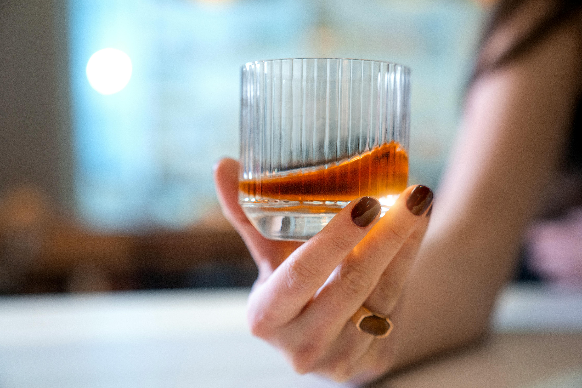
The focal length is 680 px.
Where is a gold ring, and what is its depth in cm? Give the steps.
Position in the image: (372, 323)
Edges: (352, 315), (391, 331)
Span in the image = sqrt((391 - 352)**2 + (331 - 315)**2) = 42 px
Real span ~ 2.2 cm
Depth = focal length * real span / span in the image = 680 * 2.2 / 42 = 35.6 cm
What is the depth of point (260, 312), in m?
0.350
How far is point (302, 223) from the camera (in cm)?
31.9
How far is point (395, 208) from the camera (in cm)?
32.0
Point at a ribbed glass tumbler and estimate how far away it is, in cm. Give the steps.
Position in the image: (320, 140)
Edges: (245, 213), (401, 65)
Span in the image = sqrt((401 - 245)**2 + (213 - 65)**2) = 215 px
Real span ~ 10.0 cm
Depth = focal length * real span / span in the image = 680 * 10.0 / 215 = 31.6 cm
